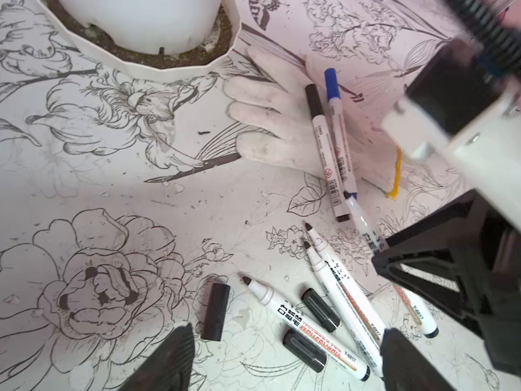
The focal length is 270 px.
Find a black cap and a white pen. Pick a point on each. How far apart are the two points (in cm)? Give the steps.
Black cap: pixel (319, 309), depth ≈ 22.2 cm
White pen: pixel (271, 299), depth ≈ 20.6 cm
Offset in the image plane ≈ 4.1 cm
Depth offset = 22.2 - 20.6 = 1.6 cm
Total distance = √(offset in the image plane² + depth offset²) = √(4.1² + 1.6²) = 4.4 cm
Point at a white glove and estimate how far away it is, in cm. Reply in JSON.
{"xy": [290, 150], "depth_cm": 26.7}
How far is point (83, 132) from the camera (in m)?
0.20
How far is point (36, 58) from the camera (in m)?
0.20
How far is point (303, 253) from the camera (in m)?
0.24
